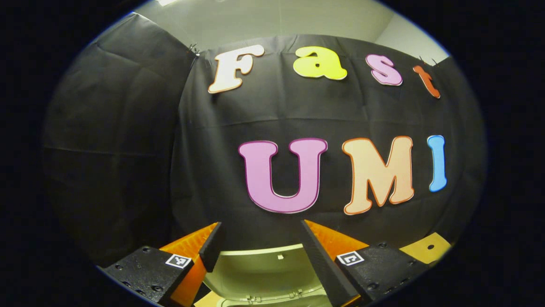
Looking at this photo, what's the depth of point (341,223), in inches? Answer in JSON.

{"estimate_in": 18.4}

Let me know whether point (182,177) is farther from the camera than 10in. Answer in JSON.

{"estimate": true}

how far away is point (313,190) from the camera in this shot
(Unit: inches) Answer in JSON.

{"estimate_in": 19.4}

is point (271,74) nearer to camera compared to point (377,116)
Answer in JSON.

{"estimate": false}

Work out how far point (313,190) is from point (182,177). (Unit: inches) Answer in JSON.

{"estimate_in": 21.4}

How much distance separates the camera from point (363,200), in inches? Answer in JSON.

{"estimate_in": 17.6}

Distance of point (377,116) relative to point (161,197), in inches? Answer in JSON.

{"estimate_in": 36.4}

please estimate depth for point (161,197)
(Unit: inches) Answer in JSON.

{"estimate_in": 18.2}

